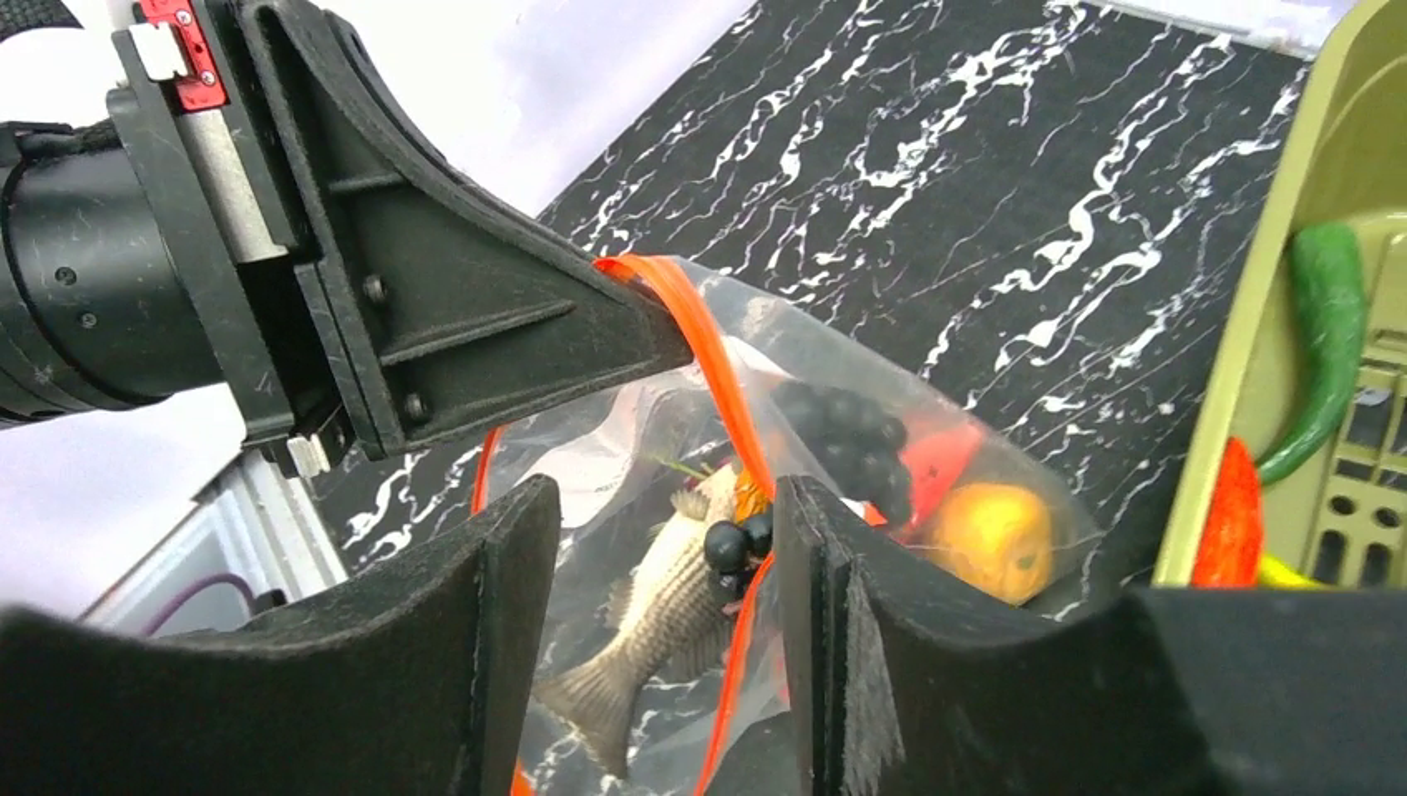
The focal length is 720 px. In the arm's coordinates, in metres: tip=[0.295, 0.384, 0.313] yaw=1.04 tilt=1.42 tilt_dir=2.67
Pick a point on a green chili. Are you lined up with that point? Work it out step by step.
Green chili: at (1326, 257)
Where the gripper would land if lowered vertically: (883, 692)
Error right in the picture ≈ 0.251 m
Error up in the picture ≈ 0.174 m
Picture right, in the arm's axes = (cos(yaw), sin(yaw)) = (cos(1.04), sin(1.04)) = (0.506, 0.862)
Picture up, in the arm's axes = (-sin(yaw), cos(yaw)) = (-0.862, 0.506)
Move = error right * picture right + error up * picture up = 0.251 * (0.506, 0.862) + 0.174 * (-0.862, 0.506) = (-0.023, 0.304) m
New position = tip + move = (0.295, 0.384) + (-0.023, 0.304) = (0.272, 0.688) m
Distance to move = sqrt((-0.023)^2 + 0.304^2) = 0.305 m
Lined up (within 0.02 m)? 0.305 >= 0.02, so no
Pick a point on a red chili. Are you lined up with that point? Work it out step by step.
Red chili: at (1233, 531)
Where the gripper would land if lowered vertically: (883, 692)
Error right in the picture ≈ 0.168 m
Error up in the picture ≈ 0.045 m
Picture right, in the arm's axes = (cos(yaw), sin(yaw)) = (cos(1.04), sin(1.04)) = (0.506, 0.862)
Picture up, in the arm's axes = (-sin(yaw), cos(yaw)) = (-0.862, 0.506)
Move = error right * picture right + error up * picture up = 0.168 * (0.506, 0.862) + 0.045 * (-0.862, 0.506) = (0.046, 0.168) m
New position = tip + move = (0.295, 0.384) + (0.046, 0.168) = (0.341, 0.552) m
Distance to move = sqrt(0.046^2 + 0.168^2) = 0.174 m
Lined up (within 0.02 m)? 0.174 >= 0.02, so no
